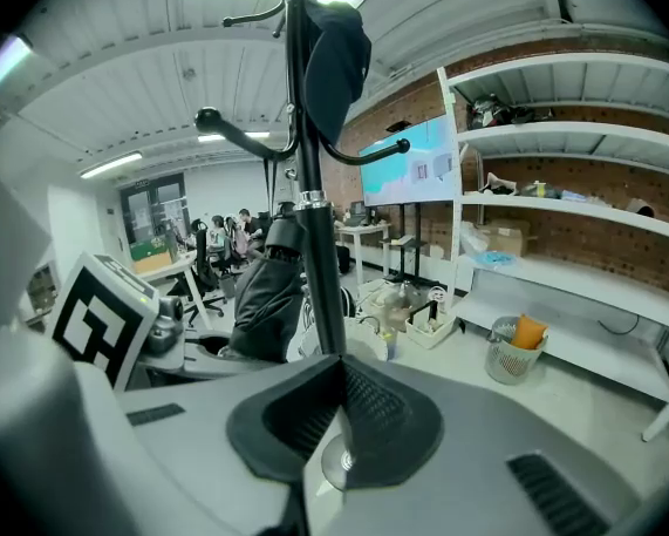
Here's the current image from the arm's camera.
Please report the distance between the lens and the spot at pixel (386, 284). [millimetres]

I'd estimate 1889 mm.

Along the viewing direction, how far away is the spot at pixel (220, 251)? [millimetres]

I'd say 2669 mm.

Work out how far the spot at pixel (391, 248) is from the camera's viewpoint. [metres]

Approximately 2.357 m.

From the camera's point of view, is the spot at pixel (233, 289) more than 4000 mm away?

No.

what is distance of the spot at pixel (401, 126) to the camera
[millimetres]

Roughly 1366 mm.

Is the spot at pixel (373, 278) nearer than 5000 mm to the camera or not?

Yes.

